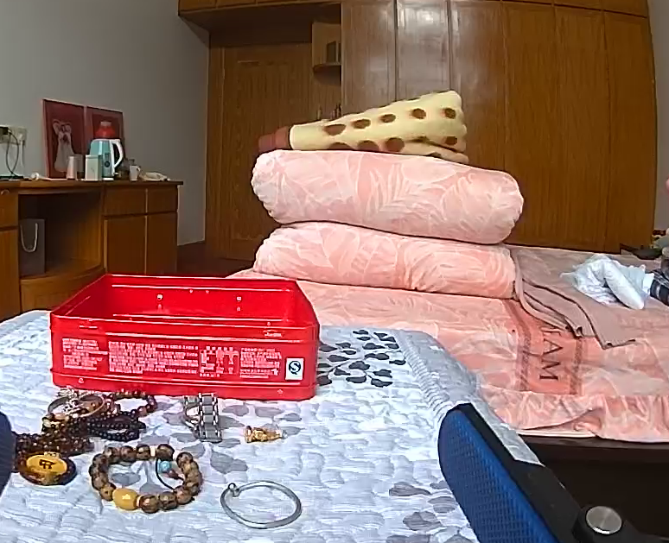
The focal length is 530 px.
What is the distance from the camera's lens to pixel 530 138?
345.6 cm

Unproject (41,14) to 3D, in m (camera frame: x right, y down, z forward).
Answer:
(-1.555, -1.443, 2.354)

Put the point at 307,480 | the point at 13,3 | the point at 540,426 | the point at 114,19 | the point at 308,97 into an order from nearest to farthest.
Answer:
1. the point at 307,480
2. the point at 540,426
3. the point at 13,3
4. the point at 114,19
5. the point at 308,97

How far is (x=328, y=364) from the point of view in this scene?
0.568 metres

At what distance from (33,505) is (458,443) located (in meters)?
0.270

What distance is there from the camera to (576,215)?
346.0 centimetres

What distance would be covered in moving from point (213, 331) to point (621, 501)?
3.030ft

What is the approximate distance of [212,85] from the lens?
14.518ft

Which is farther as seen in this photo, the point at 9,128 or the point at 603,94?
the point at 603,94

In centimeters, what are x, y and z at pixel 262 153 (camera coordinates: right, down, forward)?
(-18.1, -30.5, 134.0)

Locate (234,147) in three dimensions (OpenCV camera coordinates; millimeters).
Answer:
(-842, -1074, 4441)

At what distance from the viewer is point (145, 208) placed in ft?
9.390

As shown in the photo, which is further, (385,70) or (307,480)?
(385,70)

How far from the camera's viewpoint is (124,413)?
0.394 meters

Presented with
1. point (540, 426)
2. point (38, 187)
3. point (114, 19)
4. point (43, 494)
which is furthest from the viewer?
point (114, 19)

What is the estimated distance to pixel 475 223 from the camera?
1190 millimetres

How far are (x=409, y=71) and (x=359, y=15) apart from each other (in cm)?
55.6

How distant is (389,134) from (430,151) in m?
0.112

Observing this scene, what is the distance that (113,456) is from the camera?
0.319 metres

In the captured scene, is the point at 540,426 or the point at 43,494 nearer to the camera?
the point at 43,494

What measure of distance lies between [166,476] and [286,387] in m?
0.164

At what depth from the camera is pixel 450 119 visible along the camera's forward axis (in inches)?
49.31

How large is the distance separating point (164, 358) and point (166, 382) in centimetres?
2.3
